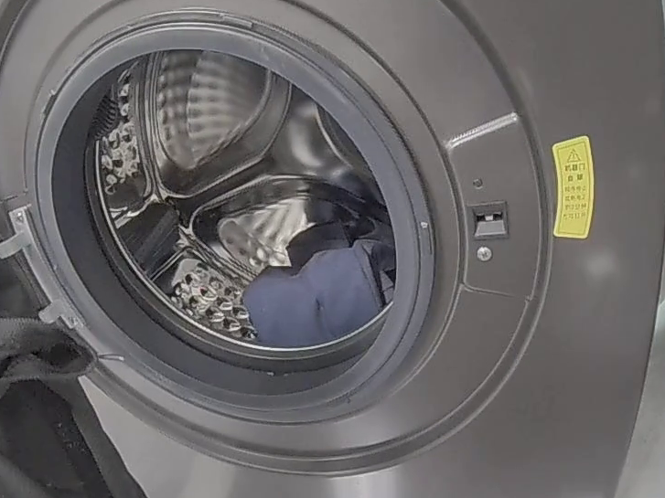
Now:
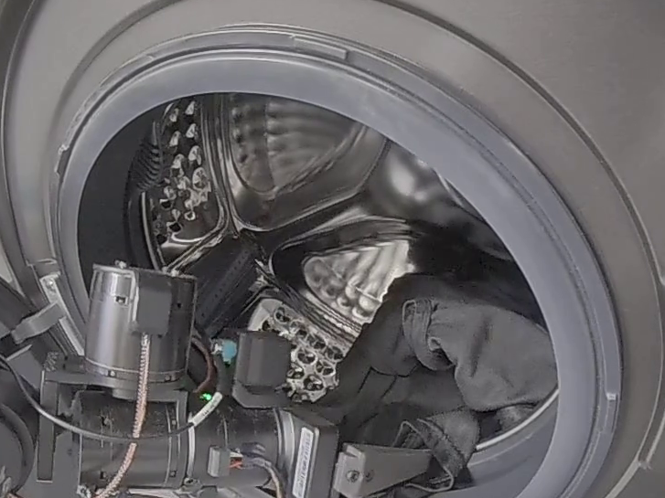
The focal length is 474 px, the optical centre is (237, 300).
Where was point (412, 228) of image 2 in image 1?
[309, 187]
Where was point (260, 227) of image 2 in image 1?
[181, 195]
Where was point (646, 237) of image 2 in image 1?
[426, 120]
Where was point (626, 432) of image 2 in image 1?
[443, 257]
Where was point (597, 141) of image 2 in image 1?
[390, 66]
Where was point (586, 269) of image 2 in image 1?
[394, 142]
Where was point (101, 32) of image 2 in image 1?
[90, 11]
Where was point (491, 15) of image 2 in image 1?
[329, 1]
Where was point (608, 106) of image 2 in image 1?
[394, 46]
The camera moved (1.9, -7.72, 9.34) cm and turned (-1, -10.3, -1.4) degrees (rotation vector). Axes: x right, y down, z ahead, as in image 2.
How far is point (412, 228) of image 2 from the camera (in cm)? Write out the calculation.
Match in image 1: (309, 187)
Lens distortion: small
With the camera's turn undone = (309, 187) rotated by (1, 10.3, 1.4) degrees = (403, 176)
Disparity in y = 176 - 228 = -52 px
Pixels from centre = 176 - 300 = -124 px
Depth = (focal length * move down - pixels from centre * move ahead) / disparity = (474 * (-7.72) - (-124) * 9.34) / (-52) = (-3659.28 - (-1158.16)) / (-52) = -2501.12 / (-52) = 48.1 cm
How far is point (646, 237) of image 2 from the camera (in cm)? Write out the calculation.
Match in image 1: (426, 120)
Lens distortion: too large to triangulate
Estimated depth ≈ 11.5 cm
